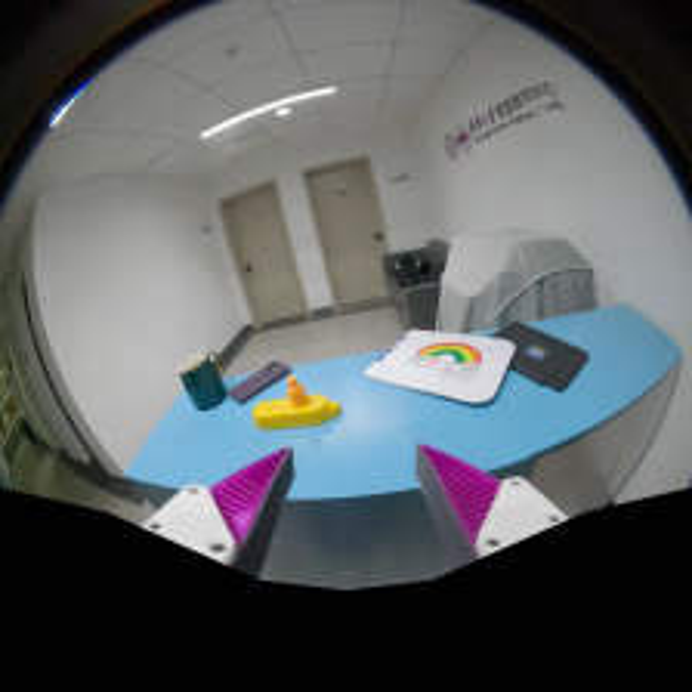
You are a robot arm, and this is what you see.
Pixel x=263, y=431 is 0.000 metres above the table.
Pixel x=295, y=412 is 0.032 metres above the table.
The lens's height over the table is 0.323 metres.
